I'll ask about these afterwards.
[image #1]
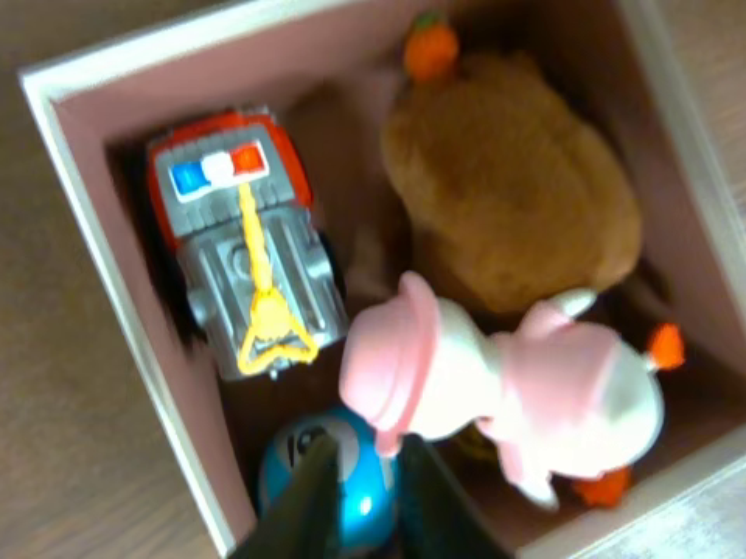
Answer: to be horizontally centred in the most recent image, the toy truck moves right.
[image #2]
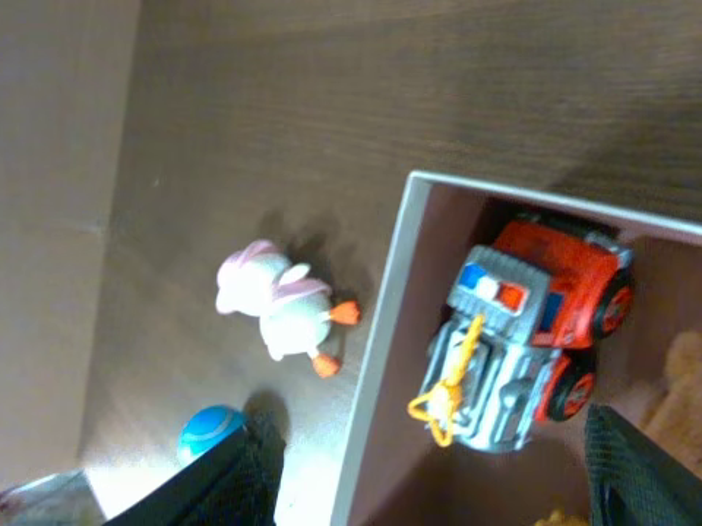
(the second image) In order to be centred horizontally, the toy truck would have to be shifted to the left.
